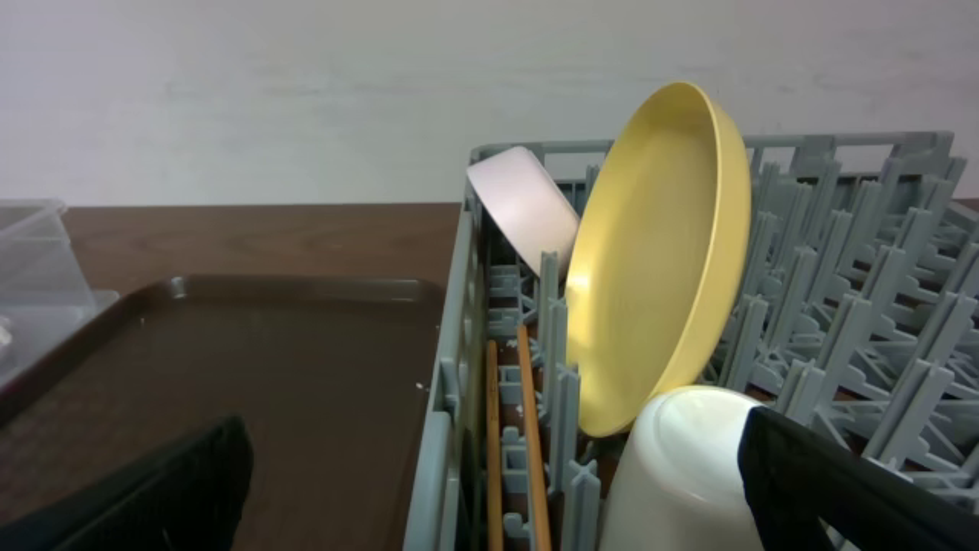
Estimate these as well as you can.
the plate located at column 661, row 245 depth from viewpoint: 293 millimeters
nearer the camera, the grey rack or the white bowl located at column 536, row 216: the grey rack
longest side of the white bowl located at column 536, row 216: 97 millimeters
the grey rack located at column 848, row 345 to the plate located at column 661, row 245 straight line: 114 millimeters
